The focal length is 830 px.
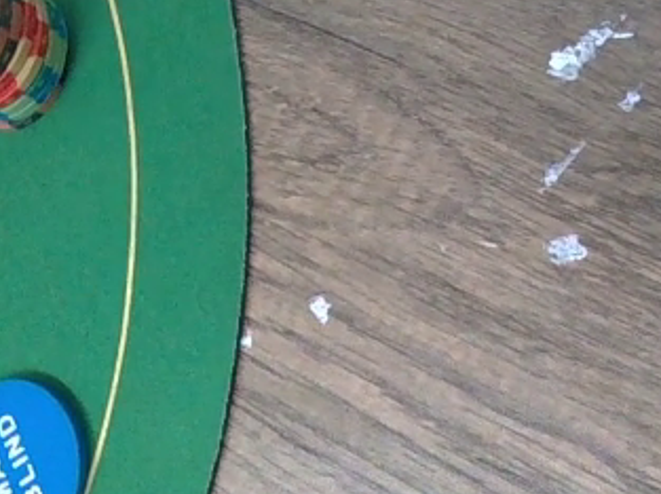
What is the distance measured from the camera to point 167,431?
223 millimetres

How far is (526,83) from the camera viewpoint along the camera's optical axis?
0.634ft

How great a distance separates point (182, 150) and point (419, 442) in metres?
0.10

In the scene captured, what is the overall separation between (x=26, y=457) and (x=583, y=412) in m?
0.16

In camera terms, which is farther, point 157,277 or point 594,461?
point 157,277

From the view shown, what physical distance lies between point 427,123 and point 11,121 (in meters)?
0.13

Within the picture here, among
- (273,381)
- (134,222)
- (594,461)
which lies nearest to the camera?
(594,461)

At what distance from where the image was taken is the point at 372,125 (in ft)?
0.69

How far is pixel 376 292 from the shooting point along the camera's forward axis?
0.666 feet

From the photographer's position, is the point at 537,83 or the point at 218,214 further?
the point at 218,214

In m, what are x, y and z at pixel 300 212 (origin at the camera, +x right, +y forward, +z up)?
(-0.007, 0.217, 0.009)

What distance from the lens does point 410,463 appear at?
192 millimetres

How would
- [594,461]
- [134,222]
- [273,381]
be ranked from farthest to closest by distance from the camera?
[134,222] > [273,381] > [594,461]

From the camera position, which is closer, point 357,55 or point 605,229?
point 605,229

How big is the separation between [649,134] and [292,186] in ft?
0.30

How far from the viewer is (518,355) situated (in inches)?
7.25

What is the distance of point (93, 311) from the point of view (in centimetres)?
24.1

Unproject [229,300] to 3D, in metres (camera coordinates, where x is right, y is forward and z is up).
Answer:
(-0.026, 0.221, -0.014)

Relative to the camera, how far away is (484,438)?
18.5 centimetres

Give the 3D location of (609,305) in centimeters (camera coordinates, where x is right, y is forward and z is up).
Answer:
(6.2, 17.6, -1.3)

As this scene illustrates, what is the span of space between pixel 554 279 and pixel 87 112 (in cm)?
14.5

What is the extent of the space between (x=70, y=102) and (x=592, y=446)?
0.583 ft

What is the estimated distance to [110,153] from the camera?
24.6 cm
